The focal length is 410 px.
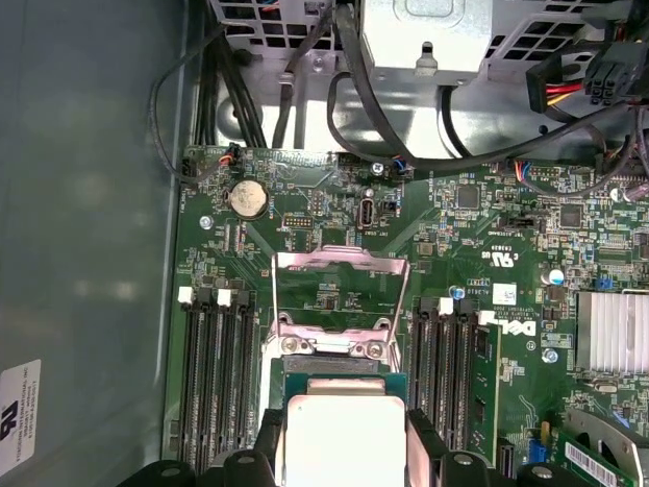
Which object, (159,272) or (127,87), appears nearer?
(127,87)

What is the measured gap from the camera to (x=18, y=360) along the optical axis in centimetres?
11.6

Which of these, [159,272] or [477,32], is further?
[159,272]

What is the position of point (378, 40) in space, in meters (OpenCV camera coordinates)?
(0.020, -0.076, 0.154)

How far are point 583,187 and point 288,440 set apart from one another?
8.28 inches

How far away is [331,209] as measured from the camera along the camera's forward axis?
0.233 metres

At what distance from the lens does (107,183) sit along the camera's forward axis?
159mm

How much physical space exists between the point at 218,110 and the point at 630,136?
235 mm

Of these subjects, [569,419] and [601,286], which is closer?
[569,419]

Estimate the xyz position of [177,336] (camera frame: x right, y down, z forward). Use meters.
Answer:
(-0.081, 0.051, 0.226)

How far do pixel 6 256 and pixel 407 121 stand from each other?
21.1 centimetres

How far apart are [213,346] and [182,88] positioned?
0.146m

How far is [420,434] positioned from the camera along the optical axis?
0.126 m

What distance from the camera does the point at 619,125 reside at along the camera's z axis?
23.1 cm

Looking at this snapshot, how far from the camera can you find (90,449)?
158 mm

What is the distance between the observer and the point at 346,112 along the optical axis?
9.86 inches

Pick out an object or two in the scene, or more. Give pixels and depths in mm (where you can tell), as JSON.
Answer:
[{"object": "finned heat sink", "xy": [615, 329], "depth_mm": 218}, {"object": "cpu cover", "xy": [342, 261]}]

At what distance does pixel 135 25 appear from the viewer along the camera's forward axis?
6.84 inches
